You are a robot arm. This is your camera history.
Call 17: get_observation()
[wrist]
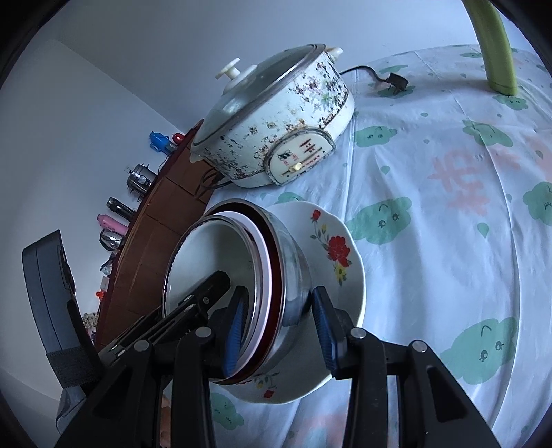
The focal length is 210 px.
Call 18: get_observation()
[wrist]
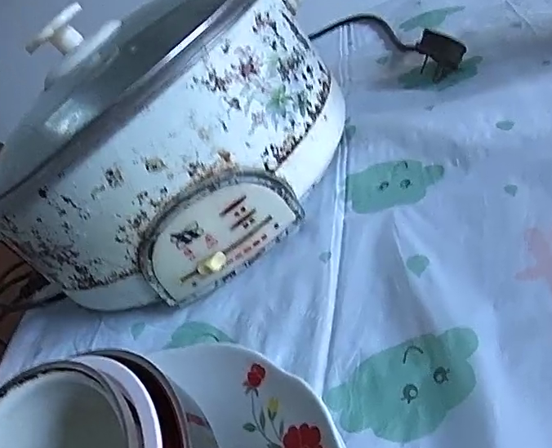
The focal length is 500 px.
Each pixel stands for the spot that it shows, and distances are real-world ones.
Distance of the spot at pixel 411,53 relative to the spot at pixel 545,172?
around 201 mm
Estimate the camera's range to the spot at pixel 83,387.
around 139 mm
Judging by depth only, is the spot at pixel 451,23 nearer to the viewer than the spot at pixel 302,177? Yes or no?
no
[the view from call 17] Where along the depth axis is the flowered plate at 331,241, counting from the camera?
around 154 mm
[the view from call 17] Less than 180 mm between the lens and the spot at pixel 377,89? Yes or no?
no
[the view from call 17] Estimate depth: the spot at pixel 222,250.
around 160 mm
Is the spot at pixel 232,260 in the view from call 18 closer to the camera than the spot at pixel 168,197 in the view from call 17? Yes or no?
yes
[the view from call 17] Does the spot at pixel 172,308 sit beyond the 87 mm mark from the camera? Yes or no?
yes
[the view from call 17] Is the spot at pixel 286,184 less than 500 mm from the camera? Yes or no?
yes
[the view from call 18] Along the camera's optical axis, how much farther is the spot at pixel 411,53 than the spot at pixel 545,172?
around 166 mm
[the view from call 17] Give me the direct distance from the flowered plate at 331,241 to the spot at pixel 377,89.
around 320 mm
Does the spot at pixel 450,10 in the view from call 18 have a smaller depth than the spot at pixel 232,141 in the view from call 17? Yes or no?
no
